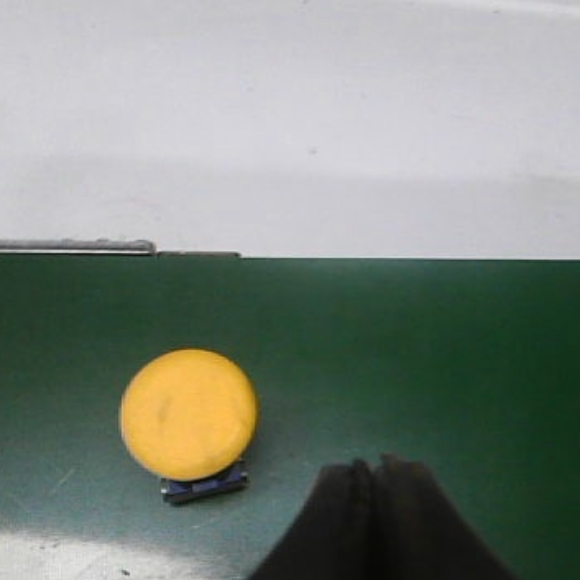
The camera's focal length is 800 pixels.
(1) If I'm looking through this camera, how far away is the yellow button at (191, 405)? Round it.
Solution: Around 10 in
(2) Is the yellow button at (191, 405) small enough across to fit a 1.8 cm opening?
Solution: No
